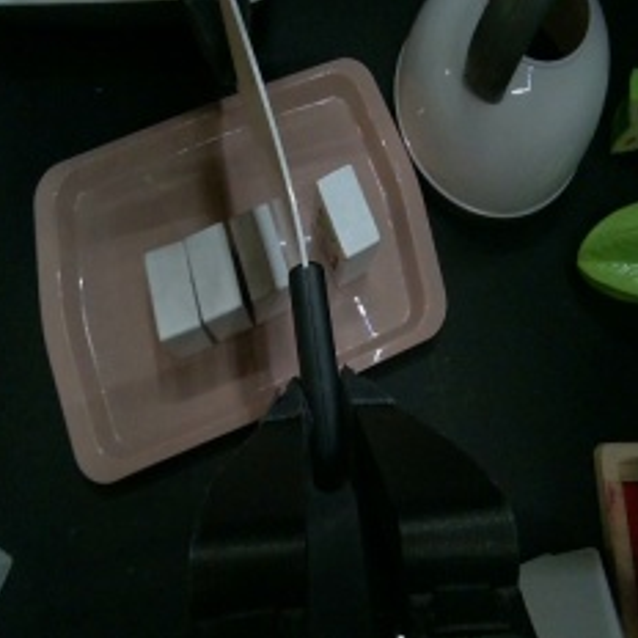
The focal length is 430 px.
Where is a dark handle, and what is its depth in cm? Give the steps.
Position in the image: (501, 53)
Opposite edges: (477, 28), (524, 51)
Size in pixels = √((524 - 477)² + (51 - 28)²) = 52 px
True size ≈ 2.4 cm
Distance = focal length · true size / size in pixels = 430 · 2.4 / 52 = 19.8 cm
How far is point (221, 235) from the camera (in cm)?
22.9
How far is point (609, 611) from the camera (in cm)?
19.2
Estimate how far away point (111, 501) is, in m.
0.240
